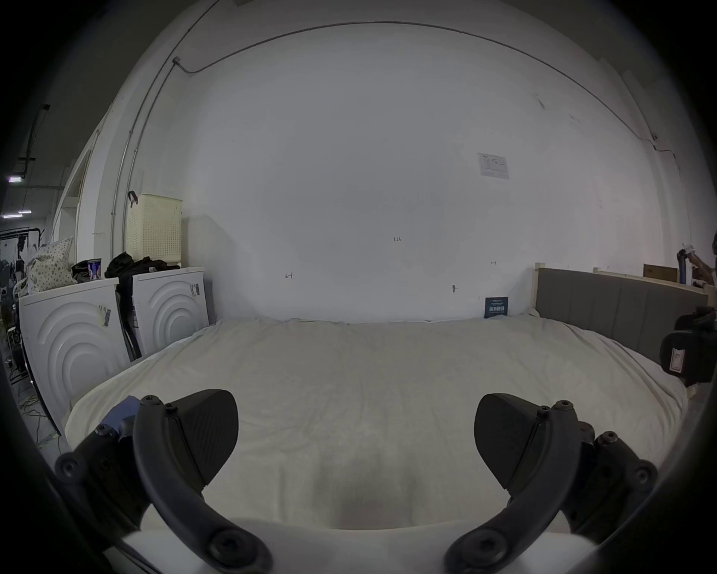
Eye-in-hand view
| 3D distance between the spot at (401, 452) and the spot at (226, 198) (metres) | 1.61 |
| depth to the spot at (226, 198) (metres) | 1.20 |
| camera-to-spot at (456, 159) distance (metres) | 1.06 |
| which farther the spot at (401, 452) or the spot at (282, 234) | spot at (282, 234) |
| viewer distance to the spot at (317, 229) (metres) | 1.18 |
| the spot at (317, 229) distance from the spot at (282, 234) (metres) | 0.22 |
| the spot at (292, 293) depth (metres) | 1.24 |
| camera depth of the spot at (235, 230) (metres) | 1.22 |
